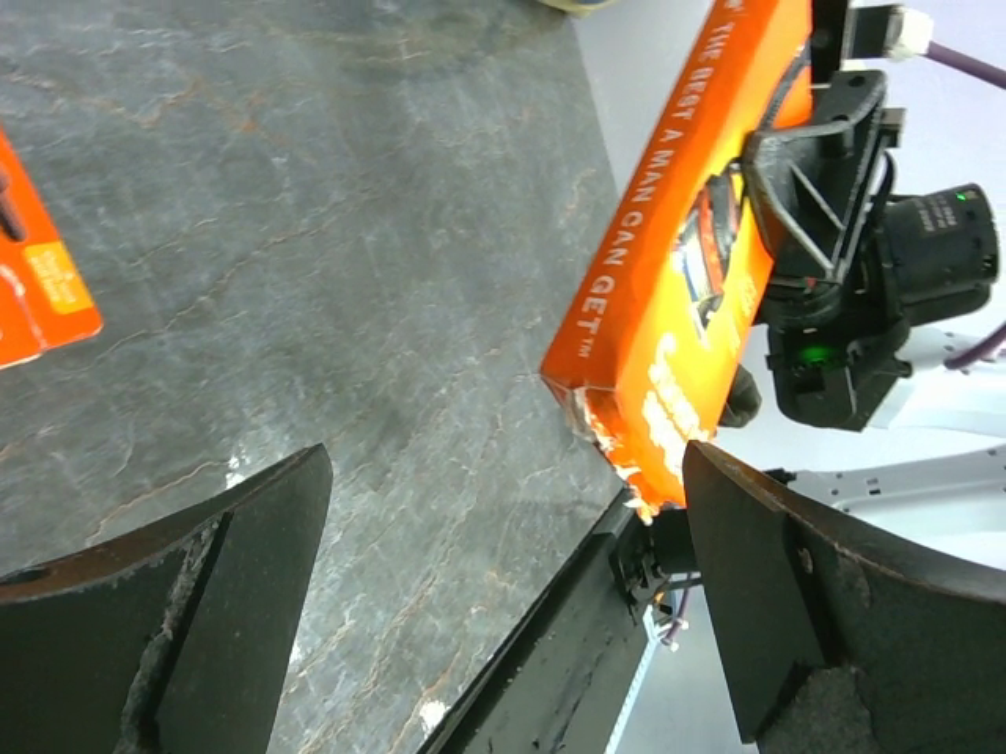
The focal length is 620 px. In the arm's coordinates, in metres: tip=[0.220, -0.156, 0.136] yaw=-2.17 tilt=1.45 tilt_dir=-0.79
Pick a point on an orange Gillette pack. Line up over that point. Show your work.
Orange Gillette pack: pixel (640, 362)
Going straight down, the gripper lands at: (186, 524)
Error right in the picture ≈ 0.024 m
Error up in the picture ≈ 0.030 m
Picture right, in the arm's axes = (cos(yaw), sin(yaw)) = (cos(-2.17), sin(-2.17)) = (-0.564, -0.826)
Picture up, in the arm's axes = (-sin(yaw), cos(yaw)) = (0.826, -0.564)
Move = error right × picture right + error up × picture up = 0.024 × (-0.564, -0.826) + 0.030 × (0.826, -0.564) = (0.011, -0.037) m
Goal = tip + move = (0.220, -0.156) + (0.011, -0.037) = (0.231, -0.193) m
Length of the move = √(0.011² + (-0.037)²) = 0.039 m
Lined up before moving (within 0.02 m)? 0.039 ≥ 0.02, so no
